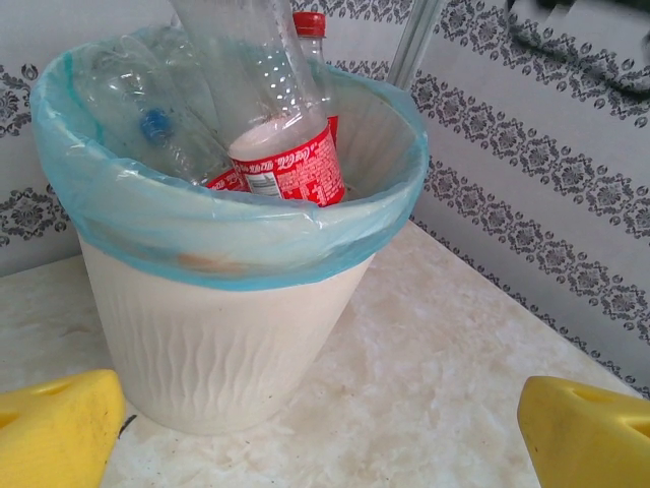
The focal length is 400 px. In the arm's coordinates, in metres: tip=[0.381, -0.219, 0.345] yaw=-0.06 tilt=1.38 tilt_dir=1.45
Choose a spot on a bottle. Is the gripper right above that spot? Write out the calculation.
Bottle: at (274, 127)
Where the gripper would land: below the picture
Error right in the picture ≈ -0.026 m
Error up in the picture ≈ 0.171 m
Picture right, in the arm's axes = (cos(yaw), sin(yaw)) = (cos(-0.06), sin(-0.06)) = (0.998, -0.060)
Picture up, in the arm's axes = (-sin(yaw), cos(yaw)) = (0.060, 0.998)
Move = error right × picture right + error up × picture up = -0.026 × (0.998, -0.060) + 0.171 × (0.060, 0.998) = (-0.016, 0.172) m
Goal = tip + move = (0.381, -0.219) + (-0.016, 0.172) = (0.365, -0.047) m
Distance to move = √((-0.016)² + 0.172²) = 0.173 m
Lined up (within 0.02 m)? 0.173 ≥ 0.02, so no
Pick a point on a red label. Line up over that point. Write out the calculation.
Red label: at (303, 173)
Where the gripper would land: below the picture
Error right in the picture ≈ -0.004 m
Error up in the picture ≈ 0.163 m
Picture right, in the arm's axes = (cos(yaw), sin(yaw)) = (cos(-0.06), sin(-0.06)) = (0.998, -0.060)
Picture up, in the arm's axes = (-sin(yaw), cos(yaw)) = (0.060, 0.998)
Move = error right × picture right + error up × picture up = -0.004 × (0.998, -0.060) + 0.163 × (0.060, 0.998) = (0.006, 0.163) m
Goal = tip + move = (0.381, -0.219) + (0.006, 0.163) = (0.387, -0.056) m
Distance to move = √(0.006² + 0.163²) = 0.163 m
Lined up before moving (within 0.02 m)? 0.163 ≥ 0.02, so no
